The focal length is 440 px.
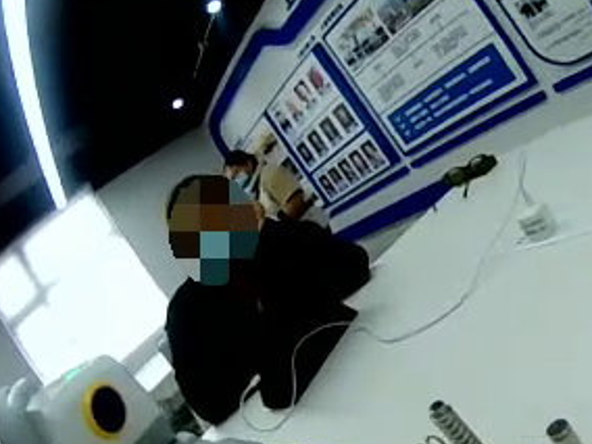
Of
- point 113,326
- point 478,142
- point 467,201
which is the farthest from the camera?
point 113,326

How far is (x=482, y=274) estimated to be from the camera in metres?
0.513

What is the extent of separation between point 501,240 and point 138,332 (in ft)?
14.725

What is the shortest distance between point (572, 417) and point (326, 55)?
313.3cm

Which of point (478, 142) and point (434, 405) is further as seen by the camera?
point (478, 142)

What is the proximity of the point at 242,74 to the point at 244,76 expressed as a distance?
2.9 centimetres

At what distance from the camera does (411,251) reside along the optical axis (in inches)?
33.41

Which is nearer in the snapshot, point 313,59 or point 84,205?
point 313,59

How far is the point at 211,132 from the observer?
5.054 metres

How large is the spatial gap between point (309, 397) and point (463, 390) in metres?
0.282

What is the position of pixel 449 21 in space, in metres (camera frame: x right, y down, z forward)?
(0.785, -1.146, 2.179)

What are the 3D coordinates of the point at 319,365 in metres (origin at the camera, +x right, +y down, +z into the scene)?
(0.029, 0.215, 0.637)

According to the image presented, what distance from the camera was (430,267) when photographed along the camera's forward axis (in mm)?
677

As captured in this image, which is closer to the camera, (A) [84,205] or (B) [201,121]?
(A) [84,205]

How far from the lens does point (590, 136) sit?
2.300ft

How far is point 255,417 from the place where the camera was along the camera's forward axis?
2.091 feet

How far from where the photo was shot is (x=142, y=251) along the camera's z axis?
464.6 cm

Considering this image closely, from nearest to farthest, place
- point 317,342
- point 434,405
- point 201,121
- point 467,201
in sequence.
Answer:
point 434,405 < point 317,342 < point 467,201 < point 201,121

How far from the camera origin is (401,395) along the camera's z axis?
1.305 ft

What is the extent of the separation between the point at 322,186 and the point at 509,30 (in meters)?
2.334

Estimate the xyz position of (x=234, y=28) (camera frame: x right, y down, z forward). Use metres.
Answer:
(-0.651, -1.716, 3.687)

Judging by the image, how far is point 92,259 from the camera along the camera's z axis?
14.542 ft

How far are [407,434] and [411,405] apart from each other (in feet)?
0.134
